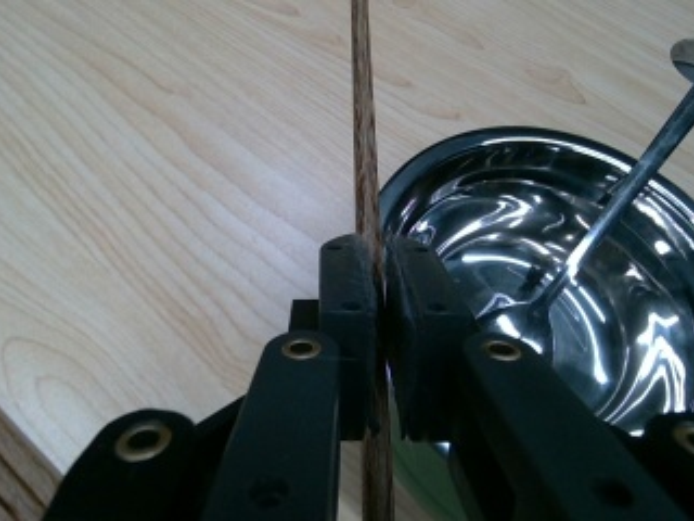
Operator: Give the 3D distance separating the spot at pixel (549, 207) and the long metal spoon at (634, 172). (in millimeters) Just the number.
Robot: 31
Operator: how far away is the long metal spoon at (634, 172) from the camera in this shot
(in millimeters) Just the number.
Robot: 177
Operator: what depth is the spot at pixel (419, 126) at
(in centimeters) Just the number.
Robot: 24.8
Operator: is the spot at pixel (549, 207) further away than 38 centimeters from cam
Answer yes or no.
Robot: no
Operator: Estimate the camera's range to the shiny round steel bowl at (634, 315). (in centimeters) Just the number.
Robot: 18.1
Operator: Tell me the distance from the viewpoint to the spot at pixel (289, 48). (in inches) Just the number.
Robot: 10.5
